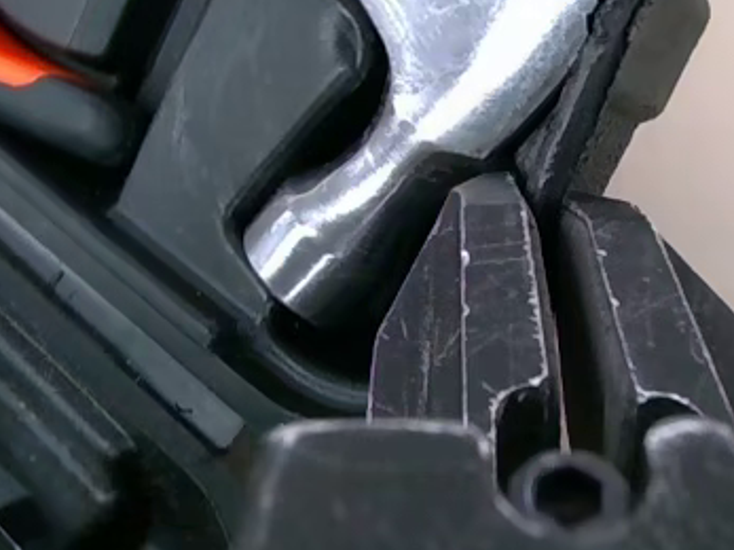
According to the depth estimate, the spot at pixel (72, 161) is 15 centimetres from the camera.
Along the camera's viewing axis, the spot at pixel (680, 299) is 7 centimetres out.
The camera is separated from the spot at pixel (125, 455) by 13 centimetres.
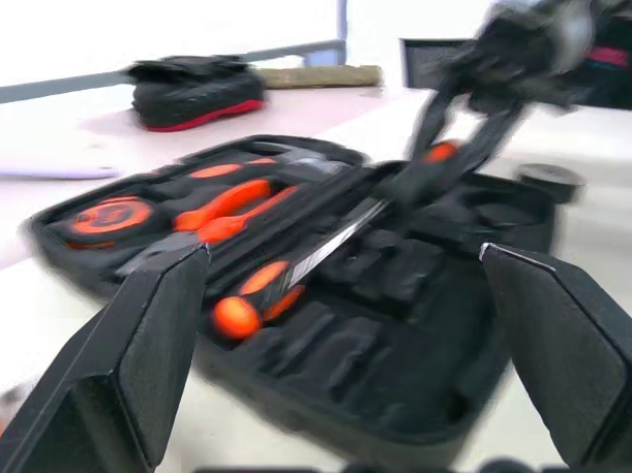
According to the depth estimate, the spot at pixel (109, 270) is 22 centimetres from the camera.
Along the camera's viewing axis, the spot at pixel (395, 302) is 21 centimetres out.
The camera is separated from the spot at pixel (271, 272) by 21 centimetres.
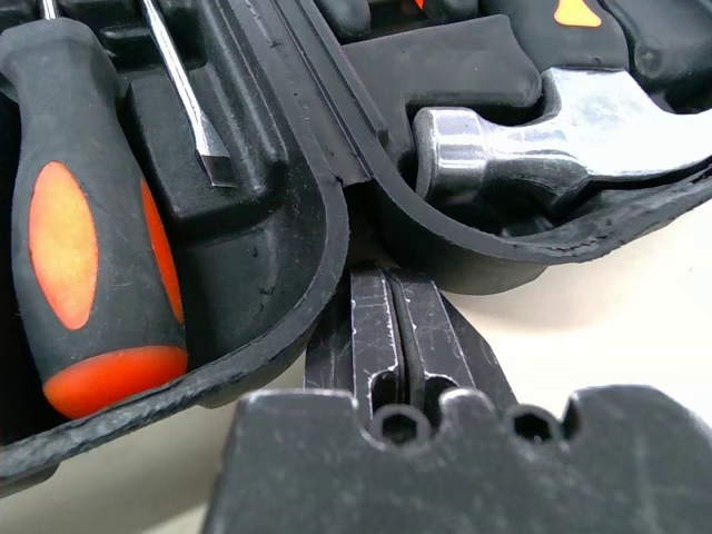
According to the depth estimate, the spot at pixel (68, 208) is 8 centimetres from the camera.
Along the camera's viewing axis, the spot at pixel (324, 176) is 9 centimetres out.
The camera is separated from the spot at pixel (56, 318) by 7 centimetres.
